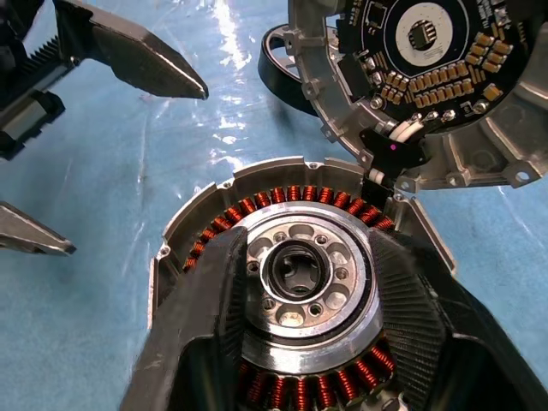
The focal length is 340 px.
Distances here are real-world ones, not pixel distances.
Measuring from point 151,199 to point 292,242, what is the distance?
0.090 meters

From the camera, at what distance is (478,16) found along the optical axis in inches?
3.02

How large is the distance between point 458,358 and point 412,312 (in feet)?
0.048

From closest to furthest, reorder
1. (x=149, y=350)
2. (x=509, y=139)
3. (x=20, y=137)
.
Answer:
(x=149, y=350)
(x=509, y=139)
(x=20, y=137)

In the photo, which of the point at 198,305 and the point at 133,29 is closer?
the point at 198,305

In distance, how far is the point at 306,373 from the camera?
0.283ft

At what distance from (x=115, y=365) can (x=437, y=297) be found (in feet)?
0.373

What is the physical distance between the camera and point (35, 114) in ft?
0.468

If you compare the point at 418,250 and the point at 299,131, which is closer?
the point at 418,250

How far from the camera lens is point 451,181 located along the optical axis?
0.320 feet

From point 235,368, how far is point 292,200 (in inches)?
2.55

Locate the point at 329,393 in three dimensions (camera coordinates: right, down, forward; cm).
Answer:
(1.5, 4.7, 8.3)

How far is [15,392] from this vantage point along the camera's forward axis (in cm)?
12.2

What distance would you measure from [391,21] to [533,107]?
1.68 inches

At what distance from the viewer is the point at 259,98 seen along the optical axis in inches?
8.18

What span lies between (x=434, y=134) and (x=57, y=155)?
0.669 feet

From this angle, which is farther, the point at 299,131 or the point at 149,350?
the point at 299,131

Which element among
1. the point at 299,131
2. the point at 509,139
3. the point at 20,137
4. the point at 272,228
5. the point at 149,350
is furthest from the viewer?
the point at 299,131

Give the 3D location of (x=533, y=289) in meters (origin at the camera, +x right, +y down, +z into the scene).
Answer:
(0.097, 0.031, 0.121)

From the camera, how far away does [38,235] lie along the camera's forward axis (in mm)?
97

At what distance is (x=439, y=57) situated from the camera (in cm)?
8.8

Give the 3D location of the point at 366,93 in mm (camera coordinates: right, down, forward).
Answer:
(32, -37, 110)

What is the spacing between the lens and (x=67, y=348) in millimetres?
129
